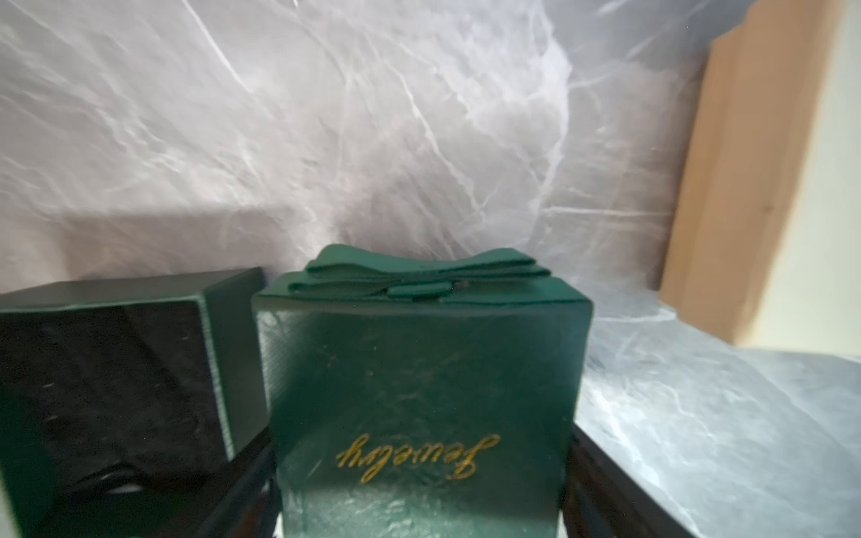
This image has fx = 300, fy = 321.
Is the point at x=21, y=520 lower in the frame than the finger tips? yes
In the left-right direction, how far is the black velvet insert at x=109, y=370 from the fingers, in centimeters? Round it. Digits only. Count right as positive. -11
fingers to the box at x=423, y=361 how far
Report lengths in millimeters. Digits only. 35
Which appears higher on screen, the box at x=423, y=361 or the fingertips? the box at x=423, y=361
